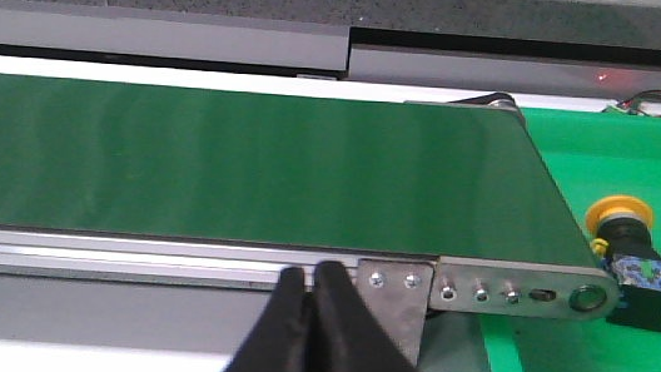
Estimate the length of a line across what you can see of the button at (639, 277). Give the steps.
Real span ≈ 8.3 cm
Endpoints: (620, 196), (652, 330)
Apparent span = √((652 − 620)² + (330 − 196)²) = 138 px
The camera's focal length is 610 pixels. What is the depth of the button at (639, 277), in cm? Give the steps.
Depth = focal length × real span ÷ apparent span = 610 × 8.3 ÷ 138 = 36.7 cm
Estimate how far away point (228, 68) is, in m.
0.60
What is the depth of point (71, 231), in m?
0.28
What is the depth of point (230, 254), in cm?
27.6
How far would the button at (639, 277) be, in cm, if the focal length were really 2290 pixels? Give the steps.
Depth = focal length × real span ÷ apparent span = 2290 × 8.3 ÷ 138 = 137.7 cm
